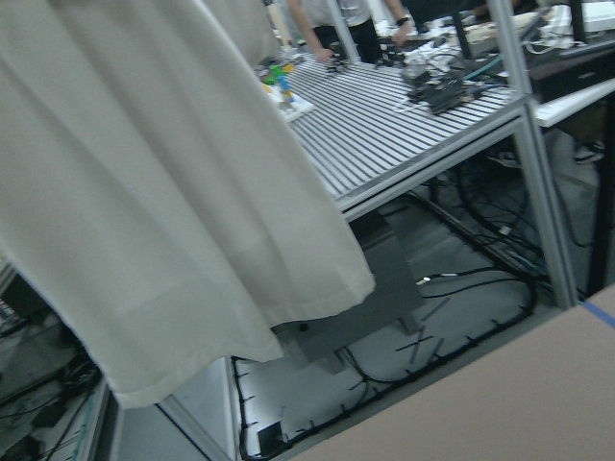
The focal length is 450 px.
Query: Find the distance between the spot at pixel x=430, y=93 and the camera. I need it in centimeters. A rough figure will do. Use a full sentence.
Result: From where the picture was taken, the spot at pixel x=430, y=93 is about 122 cm away.
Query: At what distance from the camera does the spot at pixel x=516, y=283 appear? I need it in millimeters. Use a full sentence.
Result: From the lens, the spot at pixel x=516, y=283 is about 1567 mm away.
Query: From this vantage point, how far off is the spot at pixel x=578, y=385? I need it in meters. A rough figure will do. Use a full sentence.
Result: In this image, the depth of the spot at pixel x=578, y=385 is roughly 0.42 m.
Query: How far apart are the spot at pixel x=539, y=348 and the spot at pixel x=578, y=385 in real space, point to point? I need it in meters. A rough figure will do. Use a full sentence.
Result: Measured in 3D, the distance from the spot at pixel x=539, y=348 to the spot at pixel x=578, y=385 is 0.06 m.
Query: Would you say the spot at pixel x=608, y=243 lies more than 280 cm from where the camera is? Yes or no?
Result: No
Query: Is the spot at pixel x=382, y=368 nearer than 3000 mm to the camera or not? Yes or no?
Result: Yes
